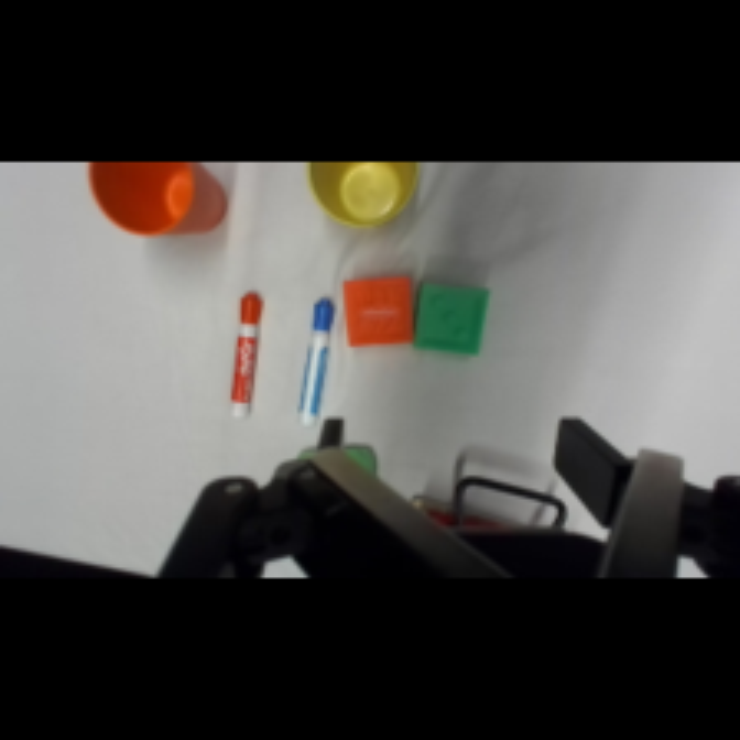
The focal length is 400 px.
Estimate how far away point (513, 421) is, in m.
0.386
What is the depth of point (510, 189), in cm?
34.5
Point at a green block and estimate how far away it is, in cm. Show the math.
Position in the image: (447, 318)
Edge pixels: (448, 353), (454, 287)
Apparent size = √((454 − 448)² + (353 − 287)²) = 66 px
Actual size ≈ 5.6 cm
Depth = focal length × actual size ÷ apparent size = 400 × 5.6 ÷ 66 = 33.9 cm
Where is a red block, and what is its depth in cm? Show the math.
Position in the image: (378, 312)
Edge pixels: (348, 312), (411, 312)
Apparent size = 411 − 348 = 63 px
Actual size ≈ 5.4 cm
Depth = focal length × actual size ÷ apparent size = 400 × 5.4 ÷ 63 = 34.3 cm
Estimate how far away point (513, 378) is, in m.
0.377
